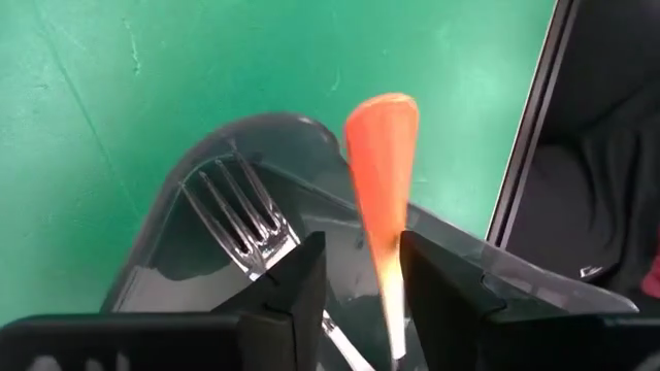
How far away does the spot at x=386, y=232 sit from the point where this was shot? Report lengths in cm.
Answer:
12.1cm
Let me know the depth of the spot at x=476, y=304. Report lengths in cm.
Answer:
6.2cm
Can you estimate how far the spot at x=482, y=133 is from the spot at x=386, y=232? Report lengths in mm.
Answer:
122mm
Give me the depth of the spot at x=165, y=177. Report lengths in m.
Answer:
0.127m
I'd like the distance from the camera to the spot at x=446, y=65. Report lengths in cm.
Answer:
18.4cm
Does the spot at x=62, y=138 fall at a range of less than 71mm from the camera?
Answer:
no
